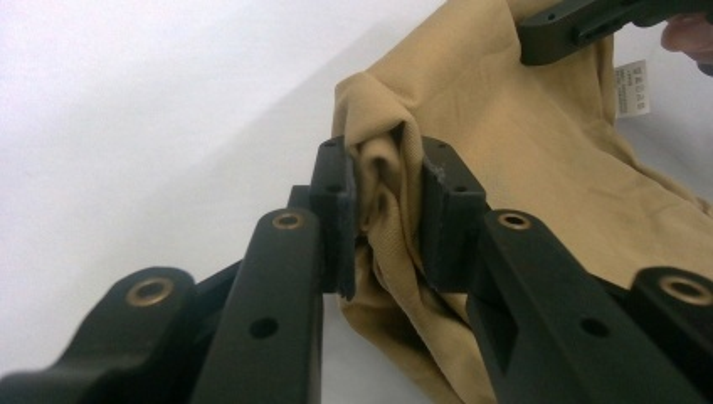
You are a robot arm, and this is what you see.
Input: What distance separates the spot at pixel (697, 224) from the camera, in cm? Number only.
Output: 18.8
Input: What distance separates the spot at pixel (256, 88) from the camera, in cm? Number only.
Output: 17.7
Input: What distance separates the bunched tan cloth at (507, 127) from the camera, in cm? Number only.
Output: 18.2
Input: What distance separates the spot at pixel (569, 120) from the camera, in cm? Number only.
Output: 20.0
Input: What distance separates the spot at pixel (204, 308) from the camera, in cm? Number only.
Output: 6.8
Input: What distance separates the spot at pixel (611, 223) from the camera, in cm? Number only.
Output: 18.5
